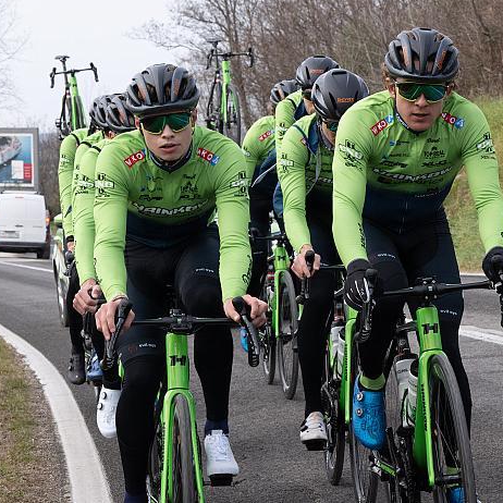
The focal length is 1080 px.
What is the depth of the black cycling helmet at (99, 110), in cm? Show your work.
Endpoints: (99, 96), (99, 129)
Physical span ≈ 24.5 cm
Span in the image = 129 - 96 = 33 px
Distance from the camera = focal length * physical span / span in the image = 1080 * 24.5 / 33 = 801.8 cm
